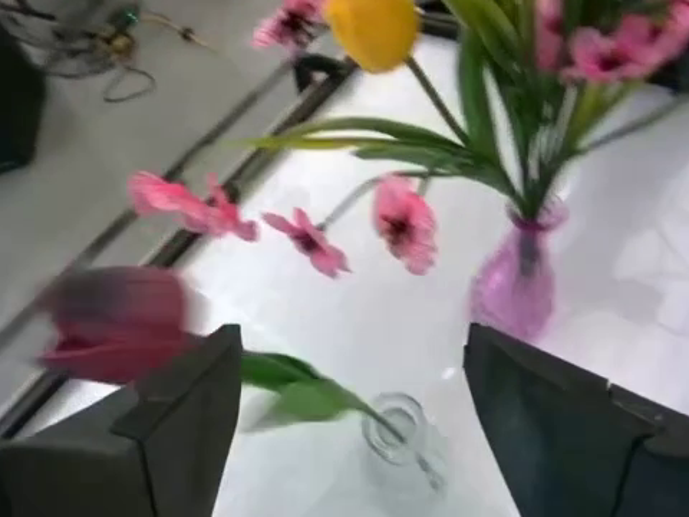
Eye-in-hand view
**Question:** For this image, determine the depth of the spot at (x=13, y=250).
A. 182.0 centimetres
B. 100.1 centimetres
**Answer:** A. 182.0 centimetres

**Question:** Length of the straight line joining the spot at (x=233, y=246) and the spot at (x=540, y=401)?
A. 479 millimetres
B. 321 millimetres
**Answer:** A. 479 millimetres

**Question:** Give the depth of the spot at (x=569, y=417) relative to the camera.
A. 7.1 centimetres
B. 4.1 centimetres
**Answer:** A. 7.1 centimetres

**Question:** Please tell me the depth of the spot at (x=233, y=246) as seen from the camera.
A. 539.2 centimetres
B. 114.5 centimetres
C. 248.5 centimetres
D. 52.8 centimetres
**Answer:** D. 52.8 centimetres

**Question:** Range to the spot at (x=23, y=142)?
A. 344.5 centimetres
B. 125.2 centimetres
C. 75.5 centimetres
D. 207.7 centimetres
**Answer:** D. 207.7 centimetres

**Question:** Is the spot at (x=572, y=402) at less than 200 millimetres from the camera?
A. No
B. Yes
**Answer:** B. Yes

